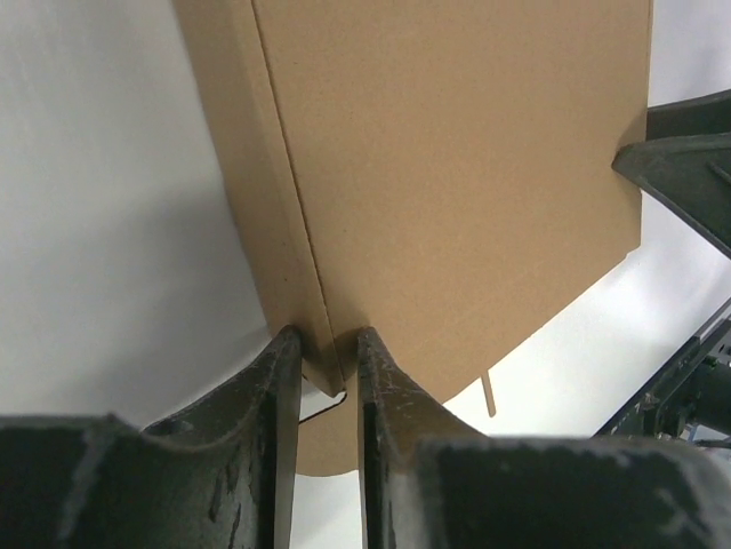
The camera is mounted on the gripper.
Prompt: Camera-to-point column 131, row 81 range?
Response: Approximately 11.8 cm

Prompt: Which has the larger distance to the camera, point column 543, row 237 or point column 408, row 165?
Response: Point column 543, row 237

Prompt: Say the depth of point column 194, row 394.
Response: Approximately 14.9 cm

